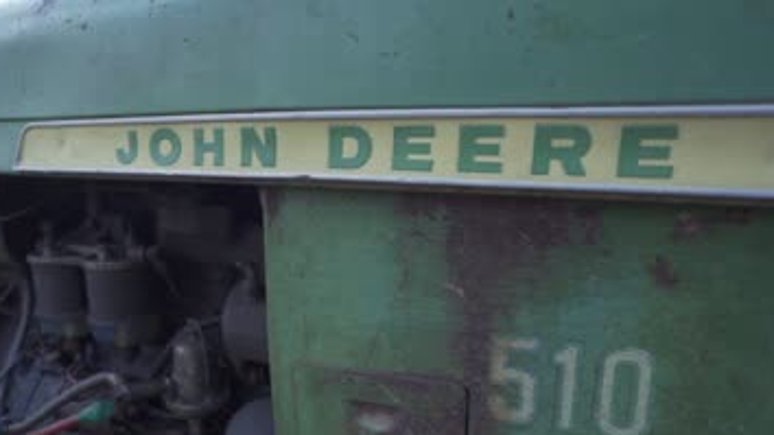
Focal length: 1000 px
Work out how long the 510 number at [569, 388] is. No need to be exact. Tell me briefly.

Around 190 mm long.

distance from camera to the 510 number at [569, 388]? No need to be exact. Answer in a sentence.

The 510 number at [569, 388] sits about 1167 mm away.

